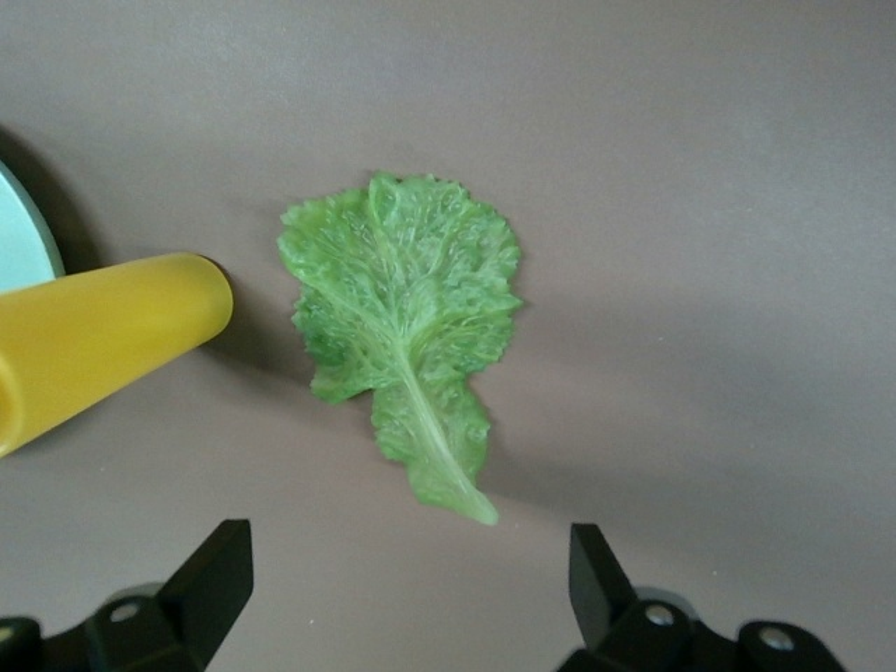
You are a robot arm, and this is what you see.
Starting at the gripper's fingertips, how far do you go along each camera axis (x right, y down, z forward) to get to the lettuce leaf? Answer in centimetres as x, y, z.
(-1.2, -9.4, 9.3)
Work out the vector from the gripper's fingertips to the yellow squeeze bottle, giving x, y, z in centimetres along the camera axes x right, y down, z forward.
(-11.4, -6.1, 1.7)
